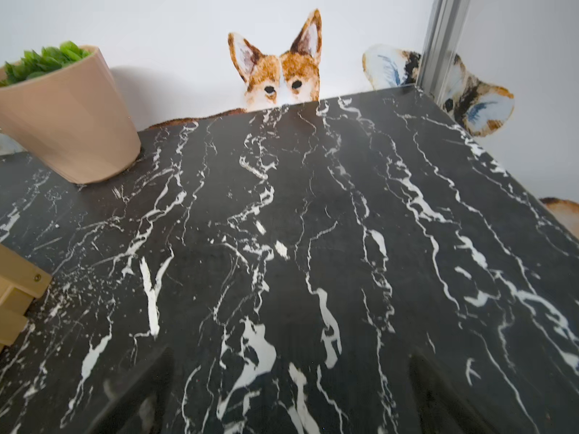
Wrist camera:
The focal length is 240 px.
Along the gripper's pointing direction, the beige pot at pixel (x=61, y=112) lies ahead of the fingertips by 0.216 metres.
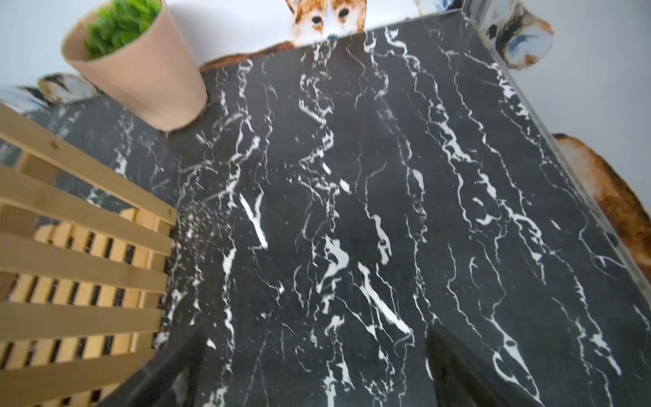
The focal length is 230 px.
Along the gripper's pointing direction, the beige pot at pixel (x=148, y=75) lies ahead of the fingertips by 0.256 metres.
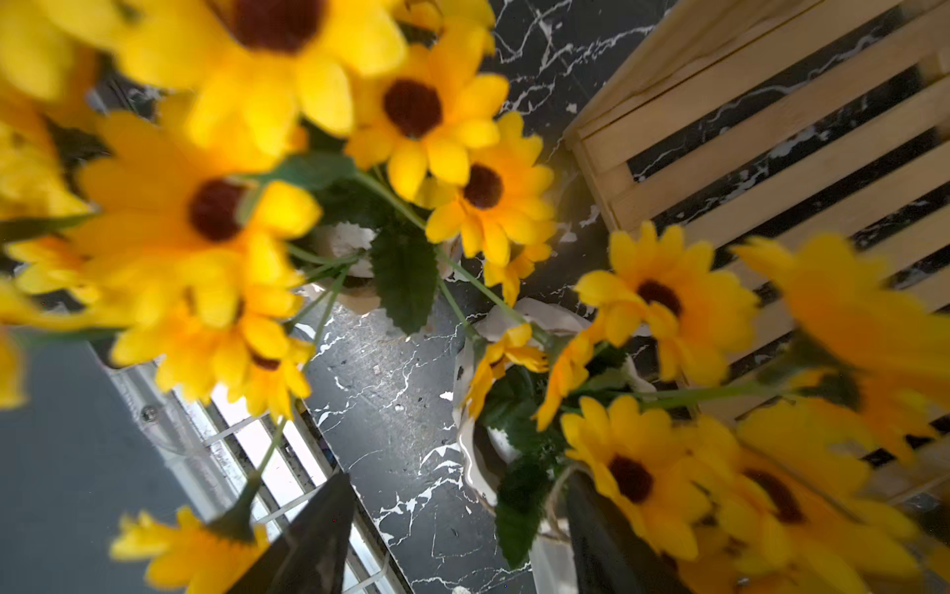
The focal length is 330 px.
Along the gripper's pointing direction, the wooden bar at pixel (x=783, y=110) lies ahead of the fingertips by 0.142 metres.
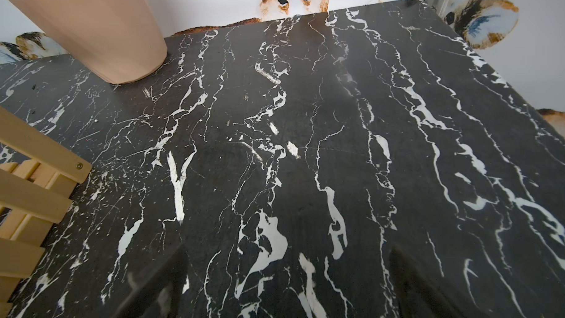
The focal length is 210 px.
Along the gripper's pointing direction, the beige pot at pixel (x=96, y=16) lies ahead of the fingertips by 0.213 metres.
